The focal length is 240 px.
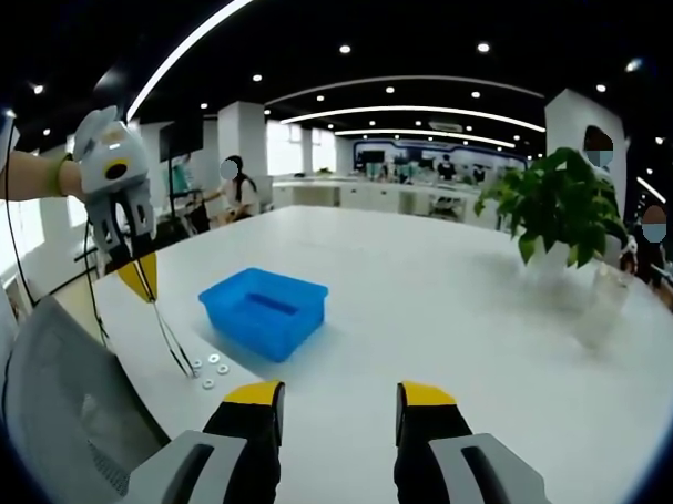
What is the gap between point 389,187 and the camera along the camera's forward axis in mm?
2716

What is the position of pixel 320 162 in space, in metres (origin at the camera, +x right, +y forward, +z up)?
(-0.386, 5.541, 2.255)

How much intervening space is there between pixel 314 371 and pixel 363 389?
0.205 feet

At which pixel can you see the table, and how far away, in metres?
[425, 309], 0.366 metres

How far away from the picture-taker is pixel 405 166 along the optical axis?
5.07m

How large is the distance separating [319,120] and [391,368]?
6209 mm

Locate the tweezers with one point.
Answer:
[175,350]

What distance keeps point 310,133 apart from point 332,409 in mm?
6272

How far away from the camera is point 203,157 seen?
3.87m

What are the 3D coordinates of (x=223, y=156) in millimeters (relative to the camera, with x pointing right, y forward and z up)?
(-2106, 3766, 1829)

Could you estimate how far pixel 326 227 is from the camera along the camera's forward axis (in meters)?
0.88

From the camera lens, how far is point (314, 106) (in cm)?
461.4

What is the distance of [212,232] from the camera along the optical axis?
87.6 cm

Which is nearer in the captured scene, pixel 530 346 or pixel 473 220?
pixel 530 346

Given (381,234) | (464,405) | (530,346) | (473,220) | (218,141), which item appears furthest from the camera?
(218,141)

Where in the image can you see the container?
(266,309)

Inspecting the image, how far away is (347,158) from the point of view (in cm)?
562.0

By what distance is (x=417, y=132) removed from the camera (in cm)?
475.6

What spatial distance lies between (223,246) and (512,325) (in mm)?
785

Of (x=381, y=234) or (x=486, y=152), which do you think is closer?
(x=381, y=234)
